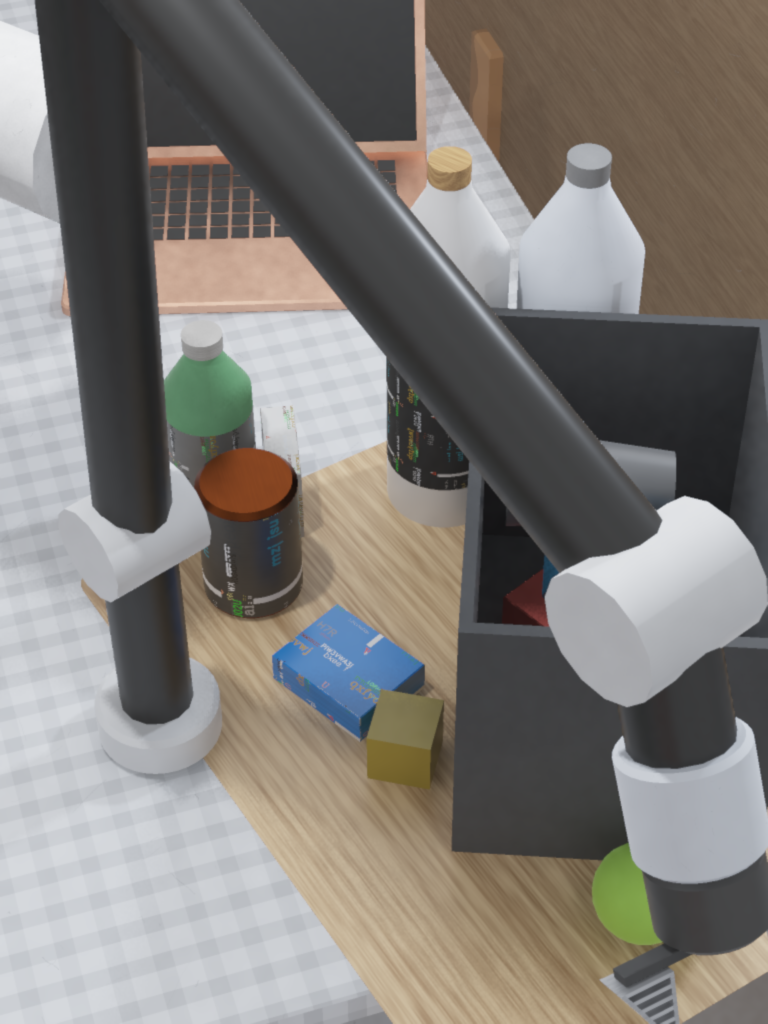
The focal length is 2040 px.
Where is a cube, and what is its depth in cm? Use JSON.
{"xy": [405, 739], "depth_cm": 136.6}
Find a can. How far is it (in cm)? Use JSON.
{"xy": [251, 532], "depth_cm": 143.3}
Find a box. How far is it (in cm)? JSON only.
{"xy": [345, 669], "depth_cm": 143.2}
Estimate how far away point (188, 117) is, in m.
1.88
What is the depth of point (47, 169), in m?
1.16
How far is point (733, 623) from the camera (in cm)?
87.9
